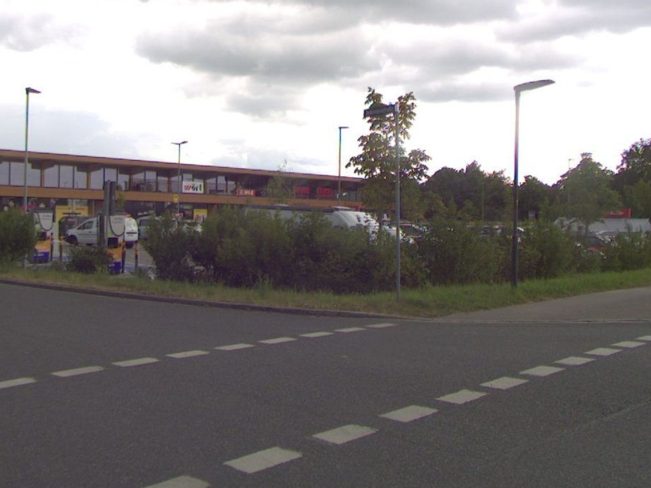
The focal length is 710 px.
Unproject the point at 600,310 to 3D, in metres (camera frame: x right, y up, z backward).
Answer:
(4.41, -1.03, -12.22)

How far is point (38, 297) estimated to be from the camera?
1339 centimetres

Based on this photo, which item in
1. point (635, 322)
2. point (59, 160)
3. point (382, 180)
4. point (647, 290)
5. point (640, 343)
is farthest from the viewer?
point (59, 160)

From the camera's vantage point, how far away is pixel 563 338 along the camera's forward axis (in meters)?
9.05

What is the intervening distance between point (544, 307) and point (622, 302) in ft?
5.79

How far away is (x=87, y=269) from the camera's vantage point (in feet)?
64.5

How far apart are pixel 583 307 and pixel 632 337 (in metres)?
3.58

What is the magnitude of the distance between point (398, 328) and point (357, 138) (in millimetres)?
9268

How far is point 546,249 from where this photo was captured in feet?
71.8

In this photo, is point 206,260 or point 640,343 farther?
point 206,260

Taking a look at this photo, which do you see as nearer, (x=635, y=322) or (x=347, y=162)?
(x=635, y=322)

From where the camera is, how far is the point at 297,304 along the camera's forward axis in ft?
42.0

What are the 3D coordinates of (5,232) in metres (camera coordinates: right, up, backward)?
(-10.23, 0.33, -21.52)

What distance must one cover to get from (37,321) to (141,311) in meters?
1.95

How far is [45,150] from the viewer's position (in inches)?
2828

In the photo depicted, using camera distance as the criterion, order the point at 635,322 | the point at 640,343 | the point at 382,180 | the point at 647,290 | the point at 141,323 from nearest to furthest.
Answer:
the point at 640,343 < the point at 141,323 < the point at 635,322 < the point at 647,290 < the point at 382,180

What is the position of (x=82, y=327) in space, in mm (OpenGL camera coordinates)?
(-3408, -1127, -9599)

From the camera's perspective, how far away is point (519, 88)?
14076 mm

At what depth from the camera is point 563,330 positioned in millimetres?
9903

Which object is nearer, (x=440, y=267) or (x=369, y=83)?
(x=440, y=267)

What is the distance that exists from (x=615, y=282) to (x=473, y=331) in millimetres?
8553

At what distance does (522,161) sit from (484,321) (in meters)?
4.32

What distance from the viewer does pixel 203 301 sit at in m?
13.2
